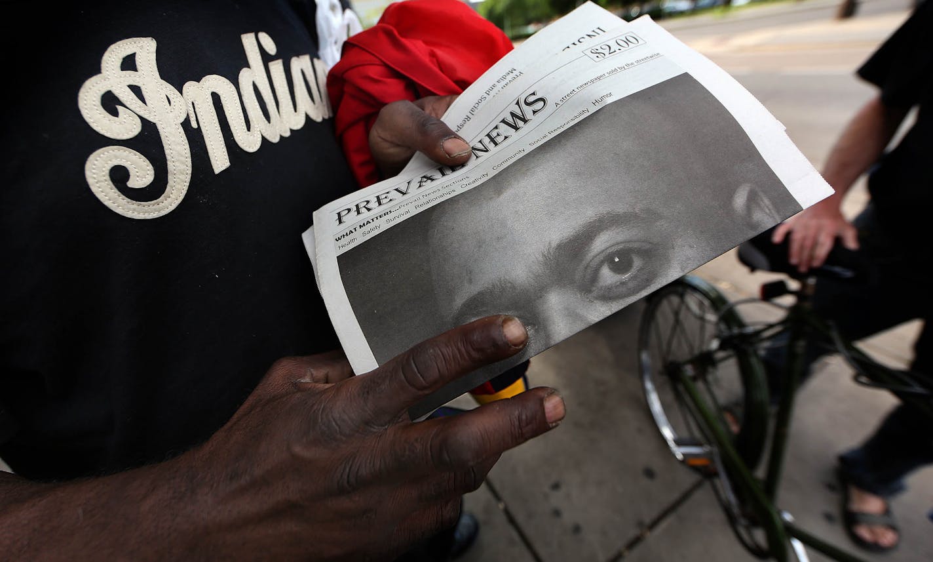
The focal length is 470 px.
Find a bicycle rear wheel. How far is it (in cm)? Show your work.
Pixel: (719, 381)
Edge pixels: (675, 281), (753, 553)
Apparent span = sqrt((753 - 675)**2 + (553 - 281)**2) = 283 px
Physical span ~ 68.3 cm
Depth = focal length * physical span / apparent span = 470 * 68.3 / 283 = 113.4 cm
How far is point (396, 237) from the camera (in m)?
0.432
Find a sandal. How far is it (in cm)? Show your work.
Pixel: (865, 520)
Edge pixels: (836, 471), (889, 551)
Apparent span = sqrt((889 - 836)**2 + (551 - 471)**2) = 96 px
Physical span ~ 19.2 cm
Depth = focal length * physical span / apparent span = 470 * 19.2 / 96 = 94.0 cm
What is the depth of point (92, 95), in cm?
38.1
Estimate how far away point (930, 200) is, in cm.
71.0
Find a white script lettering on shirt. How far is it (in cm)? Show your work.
Pixel: (197, 112)
Edge pixels: (85, 162), (325, 79)
Apparent span = sqrt((325 - 85)**2 + (162 - 79)**2) = 254 px
Physical span ~ 22.1 cm
Depth = focal length * physical span / apparent span = 470 * 22.1 / 254 = 40.9 cm
